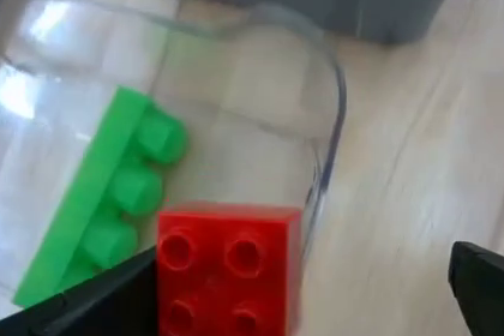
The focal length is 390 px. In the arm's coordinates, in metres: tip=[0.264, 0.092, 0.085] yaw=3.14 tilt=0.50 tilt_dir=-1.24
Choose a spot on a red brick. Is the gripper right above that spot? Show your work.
Red brick: at (228, 279)
Going straight down, the gripper lands at: (314, 259)
Offset right in the image: about -0.017 m
Offset up in the image: about -0.003 m
Image right, in the arm's axes = (cos(yaw), sin(yaw)) = (cos(3.14), sin(3.14)) = (-1.000, 0.002)
Image up, in the arm's axes = (-sin(yaw), cos(yaw)) = (-0.002, -1.000)
Move = offset right * image right + offset up * image up = -0.017 * (-1.000, 0.002) + (-0.003) * (-0.002, -1.000) = (0.017, 0.003) m
Goal = tip + move = (0.264, 0.092) + (0.017, 0.003) = (0.281, 0.095) m
Length of the move = sqrt(0.017^2 + 0.003^2) = 0.017 m
Lined up (within 0.02 m)? 0.017 < 0.02, so yes
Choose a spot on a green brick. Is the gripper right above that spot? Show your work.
Green brick: at (105, 193)
Going straight down, the gripper lands at: (314, 259)
Offset right in the image: about -0.112 m
Offset up in the image: about 0.030 m
Image right, in the arm's axes = (cos(yaw), sin(yaw)) = (cos(3.14), sin(3.14)) = (-1.000, 0.002)
Image up, in the arm's axes = (-sin(yaw), cos(yaw)) = (-0.002, -1.000)
Move = offset right * image right + offset up * image up = -0.112 * (-1.000, 0.002) + 0.030 * (-0.002, -1.000) = (0.112, -0.030) m
Goal = tip + move = (0.264, 0.092) + (0.112, -0.030) = (0.376, 0.062) m
Length of the move = sqrt(0.112^2 + (-0.030)^2) = 0.116 m
Lined up (within 0.02 m)? 0.116 >= 0.02, so no
